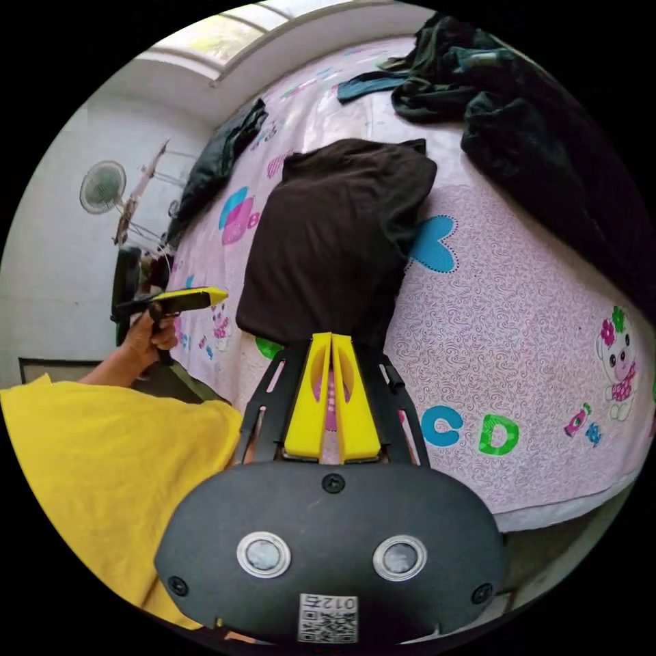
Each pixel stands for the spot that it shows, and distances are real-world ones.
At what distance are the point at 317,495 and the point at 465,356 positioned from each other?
23.4cm

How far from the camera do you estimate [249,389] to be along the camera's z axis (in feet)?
1.266

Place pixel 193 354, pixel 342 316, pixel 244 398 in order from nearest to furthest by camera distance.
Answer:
pixel 342 316
pixel 244 398
pixel 193 354

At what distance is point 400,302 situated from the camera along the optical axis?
0.801 feet

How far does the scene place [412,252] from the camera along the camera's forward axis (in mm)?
239

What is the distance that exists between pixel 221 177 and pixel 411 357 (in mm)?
959

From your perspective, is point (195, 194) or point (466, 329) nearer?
point (466, 329)

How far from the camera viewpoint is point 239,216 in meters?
0.514

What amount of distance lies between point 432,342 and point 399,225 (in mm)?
154

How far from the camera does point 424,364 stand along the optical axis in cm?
22.5

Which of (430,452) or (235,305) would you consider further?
(235,305)

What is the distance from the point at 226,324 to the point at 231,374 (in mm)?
137

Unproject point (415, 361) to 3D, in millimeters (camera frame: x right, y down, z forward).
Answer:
(115, 36, 231)

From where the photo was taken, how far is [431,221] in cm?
22.6

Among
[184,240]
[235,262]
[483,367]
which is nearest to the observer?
[483,367]

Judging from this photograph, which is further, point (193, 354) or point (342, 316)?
point (193, 354)

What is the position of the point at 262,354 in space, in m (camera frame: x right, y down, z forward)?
(-0.130, 0.040, 0.371)

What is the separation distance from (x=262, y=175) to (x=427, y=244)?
0.580m

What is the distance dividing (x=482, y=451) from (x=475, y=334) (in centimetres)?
14.8

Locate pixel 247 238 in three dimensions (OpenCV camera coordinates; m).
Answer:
(-0.219, -0.263, 0.467)

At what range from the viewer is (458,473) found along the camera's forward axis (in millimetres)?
175

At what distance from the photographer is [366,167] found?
24.1 centimetres

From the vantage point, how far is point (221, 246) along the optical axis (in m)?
0.564
